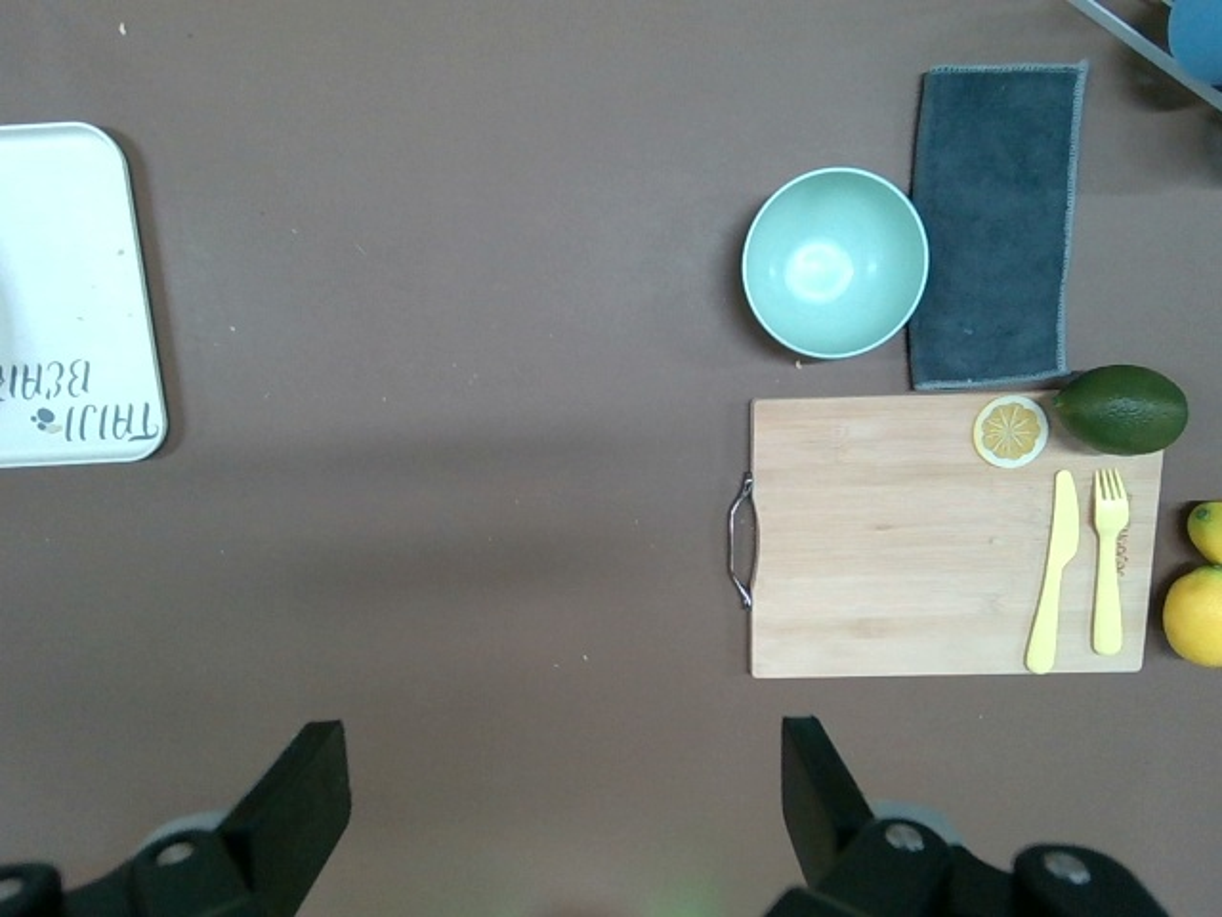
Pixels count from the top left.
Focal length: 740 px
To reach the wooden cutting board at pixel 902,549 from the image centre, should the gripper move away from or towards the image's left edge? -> Away from.
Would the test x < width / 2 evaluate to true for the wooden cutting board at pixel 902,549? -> No.
